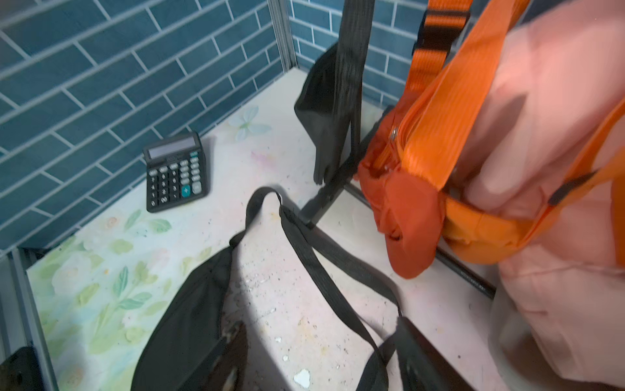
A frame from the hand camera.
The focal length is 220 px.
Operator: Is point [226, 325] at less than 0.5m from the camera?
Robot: yes
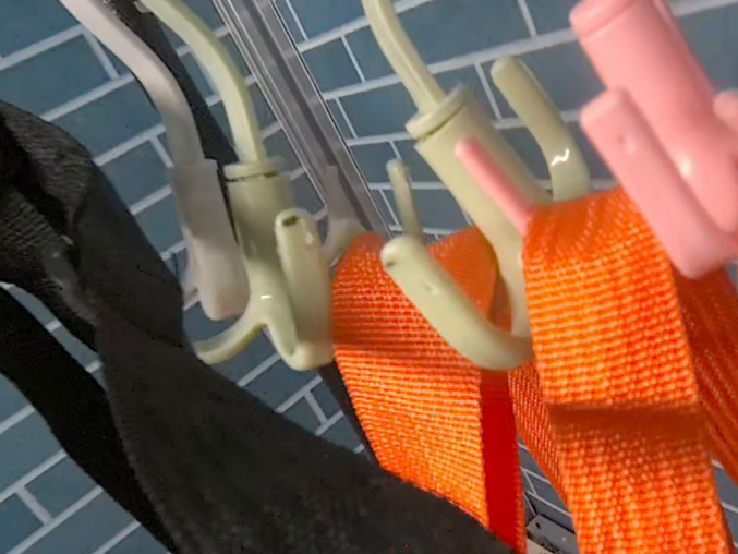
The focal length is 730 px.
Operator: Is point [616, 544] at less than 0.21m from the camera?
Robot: yes
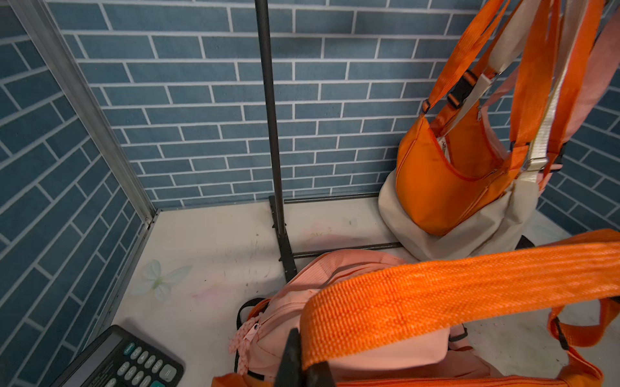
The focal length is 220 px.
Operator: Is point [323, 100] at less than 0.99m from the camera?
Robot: yes
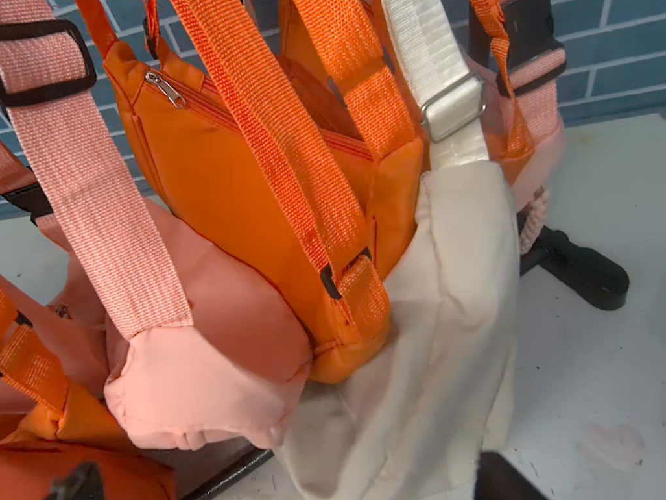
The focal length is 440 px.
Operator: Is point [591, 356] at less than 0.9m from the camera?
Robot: yes
